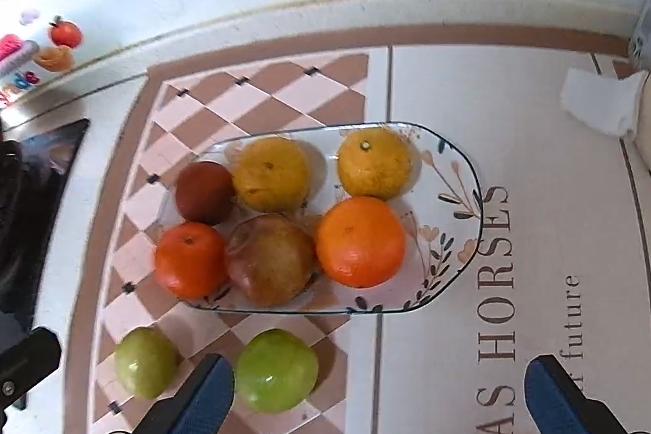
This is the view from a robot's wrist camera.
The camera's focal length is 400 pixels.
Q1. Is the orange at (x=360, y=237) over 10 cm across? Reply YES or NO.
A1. NO

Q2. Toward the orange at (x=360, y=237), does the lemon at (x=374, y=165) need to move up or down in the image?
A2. down

